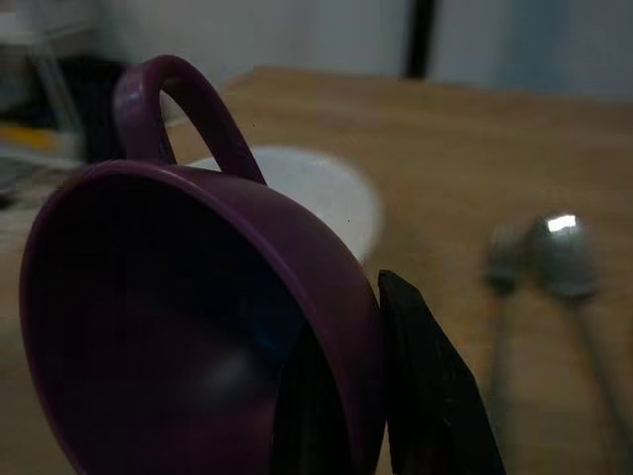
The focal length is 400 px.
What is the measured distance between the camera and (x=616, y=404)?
16.3cm

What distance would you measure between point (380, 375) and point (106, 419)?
0.07 m

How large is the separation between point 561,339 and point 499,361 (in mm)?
35

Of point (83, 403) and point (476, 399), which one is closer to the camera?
point (476, 399)

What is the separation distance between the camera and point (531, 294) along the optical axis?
21.0 cm

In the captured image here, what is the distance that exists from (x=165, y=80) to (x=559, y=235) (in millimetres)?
229

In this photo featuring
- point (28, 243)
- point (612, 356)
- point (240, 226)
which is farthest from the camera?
point (612, 356)

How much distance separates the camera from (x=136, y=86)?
0.08 m

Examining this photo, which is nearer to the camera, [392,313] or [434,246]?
[392,313]

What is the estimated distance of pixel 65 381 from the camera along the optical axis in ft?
0.31

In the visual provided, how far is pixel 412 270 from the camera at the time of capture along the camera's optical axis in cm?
22.5

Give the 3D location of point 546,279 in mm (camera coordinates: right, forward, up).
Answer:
(127, 218, -26)

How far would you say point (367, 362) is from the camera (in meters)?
0.07

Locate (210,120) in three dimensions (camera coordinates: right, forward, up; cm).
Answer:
(-2.5, 9.7, 2.7)

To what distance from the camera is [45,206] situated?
0.244 feet

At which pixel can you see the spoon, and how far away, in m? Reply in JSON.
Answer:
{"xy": [559, 247], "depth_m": 0.225}

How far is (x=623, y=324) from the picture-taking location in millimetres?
192

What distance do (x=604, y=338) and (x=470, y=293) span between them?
0.06 metres
